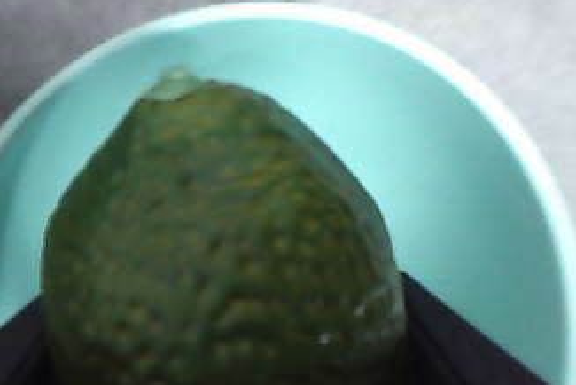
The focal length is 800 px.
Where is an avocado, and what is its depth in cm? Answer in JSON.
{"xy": [222, 282], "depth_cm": 9.2}
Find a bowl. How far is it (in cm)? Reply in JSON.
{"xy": [463, 188], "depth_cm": 16.7}
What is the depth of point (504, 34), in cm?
22.3
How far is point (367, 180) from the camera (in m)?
0.18
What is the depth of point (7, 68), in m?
0.19
